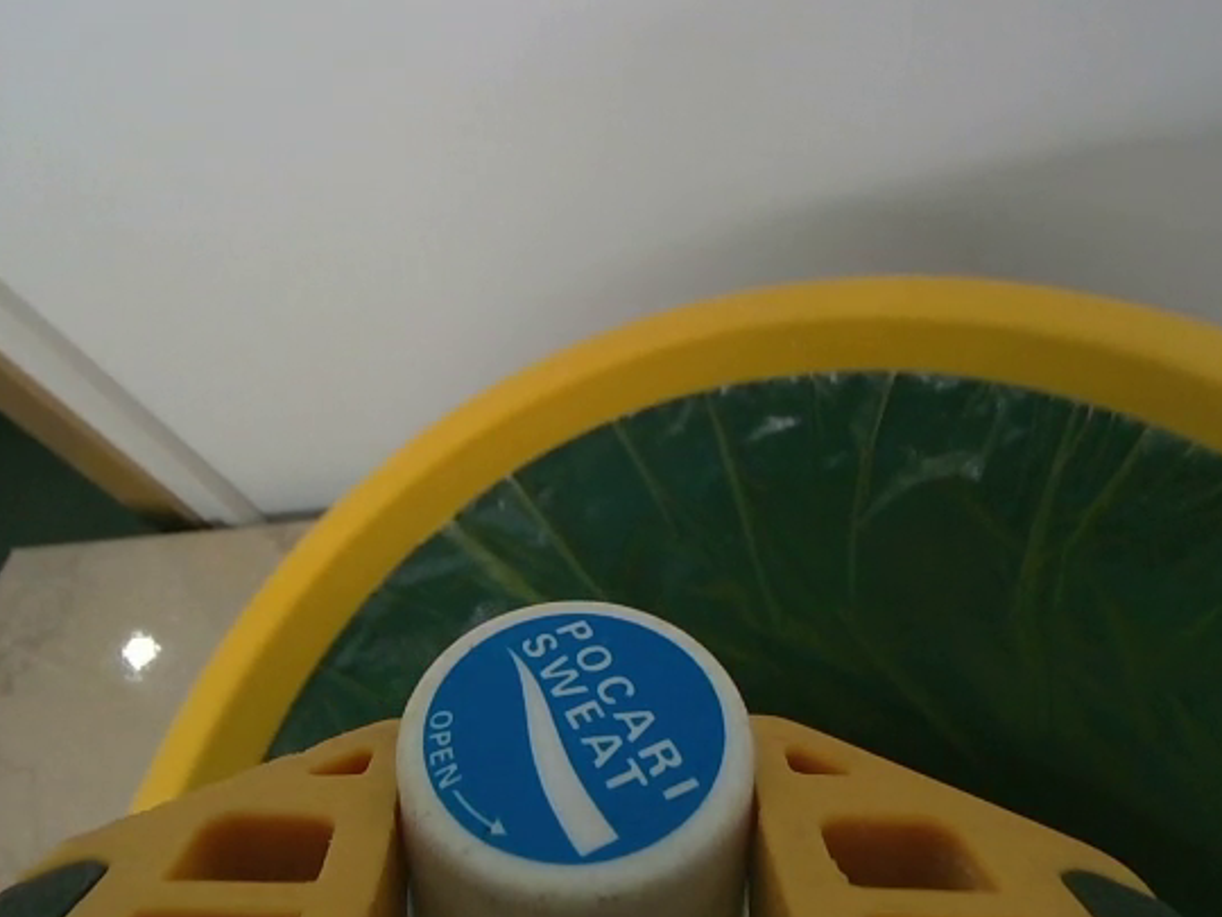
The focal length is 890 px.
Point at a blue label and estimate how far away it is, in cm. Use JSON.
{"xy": [578, 725], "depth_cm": 7.5}
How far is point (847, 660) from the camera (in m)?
0.294
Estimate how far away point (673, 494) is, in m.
0.245
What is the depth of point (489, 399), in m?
0.227
